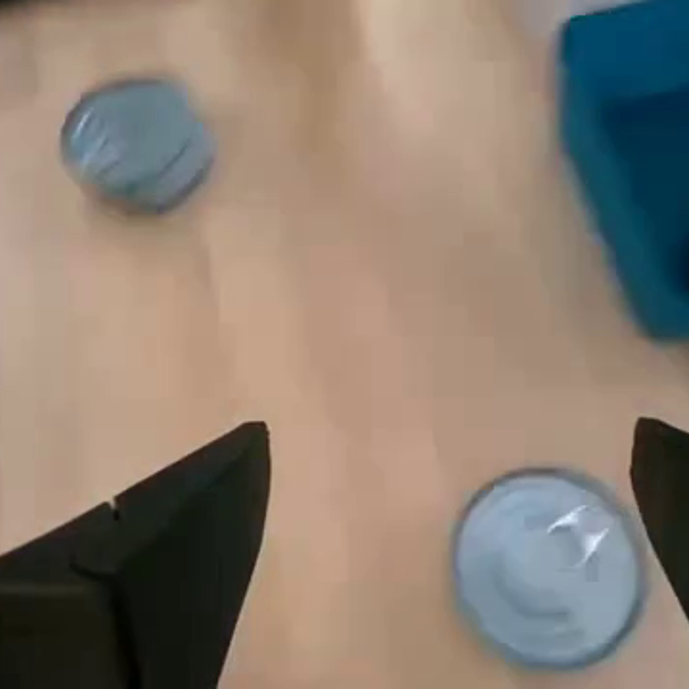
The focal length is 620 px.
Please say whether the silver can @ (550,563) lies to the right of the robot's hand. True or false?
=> true
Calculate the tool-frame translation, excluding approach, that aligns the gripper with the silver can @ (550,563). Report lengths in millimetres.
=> right by 58 mm, down by 134 mm
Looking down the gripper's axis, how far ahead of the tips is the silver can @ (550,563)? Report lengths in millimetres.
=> approx. 129 mm
